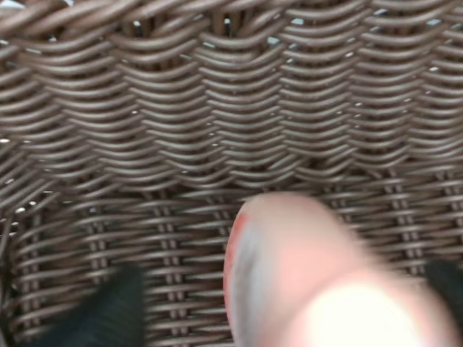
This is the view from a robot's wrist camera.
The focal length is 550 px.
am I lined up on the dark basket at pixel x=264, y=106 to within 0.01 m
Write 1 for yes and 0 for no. 0
